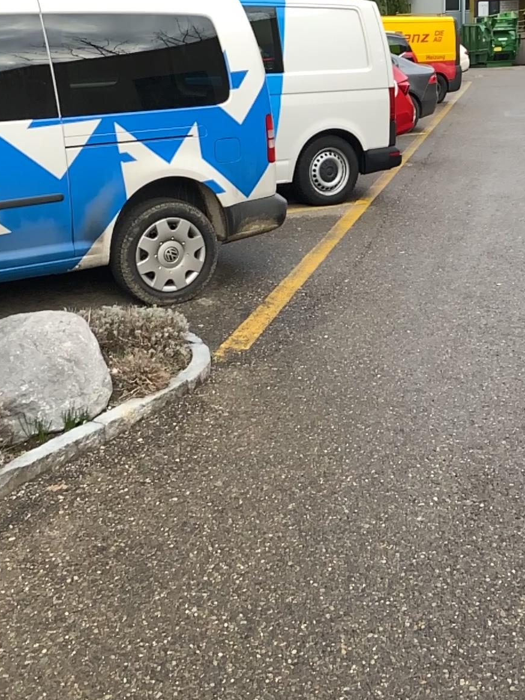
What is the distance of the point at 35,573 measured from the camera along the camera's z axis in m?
2.95

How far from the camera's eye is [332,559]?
295cm

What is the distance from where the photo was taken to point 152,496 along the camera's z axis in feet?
11.1

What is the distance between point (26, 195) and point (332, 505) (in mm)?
2557

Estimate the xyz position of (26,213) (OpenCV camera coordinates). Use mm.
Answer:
(-1227, -715, 5025)

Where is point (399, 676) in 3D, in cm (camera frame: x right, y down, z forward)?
(34, 80, 243)

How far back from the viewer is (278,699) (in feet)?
7.80

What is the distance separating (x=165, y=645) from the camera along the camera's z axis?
259 centimetres

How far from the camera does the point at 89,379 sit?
3815 mm

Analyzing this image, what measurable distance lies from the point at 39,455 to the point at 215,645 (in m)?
1.30

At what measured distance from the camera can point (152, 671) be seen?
2492 millimetres

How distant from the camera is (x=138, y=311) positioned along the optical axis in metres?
4.76

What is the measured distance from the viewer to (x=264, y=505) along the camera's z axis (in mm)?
3287

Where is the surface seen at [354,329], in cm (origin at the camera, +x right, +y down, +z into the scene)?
(48, -10, 495)
